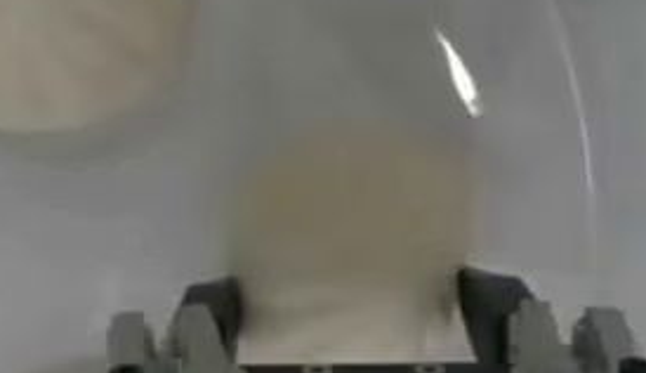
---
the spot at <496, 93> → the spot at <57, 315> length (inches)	5.9
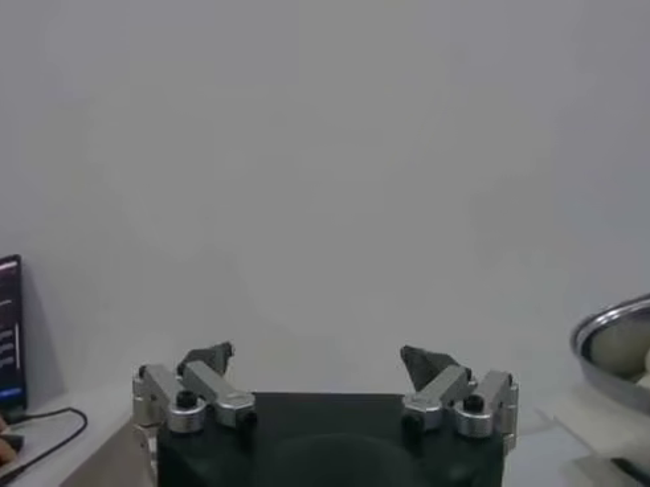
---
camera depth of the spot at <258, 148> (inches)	26.6
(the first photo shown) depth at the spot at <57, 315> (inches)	9.5
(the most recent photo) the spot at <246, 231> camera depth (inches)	26.7
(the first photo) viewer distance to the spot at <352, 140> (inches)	9.8
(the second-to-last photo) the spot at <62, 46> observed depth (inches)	9.2
